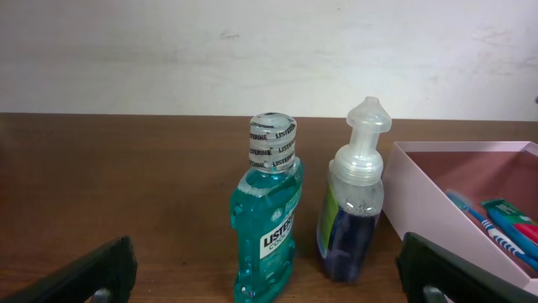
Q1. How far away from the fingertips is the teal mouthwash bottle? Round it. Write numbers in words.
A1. three inches

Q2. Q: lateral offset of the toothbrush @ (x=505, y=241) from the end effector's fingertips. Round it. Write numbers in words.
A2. eleven inches right

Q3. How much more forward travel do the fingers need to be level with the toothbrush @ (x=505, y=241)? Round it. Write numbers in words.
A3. seven inches

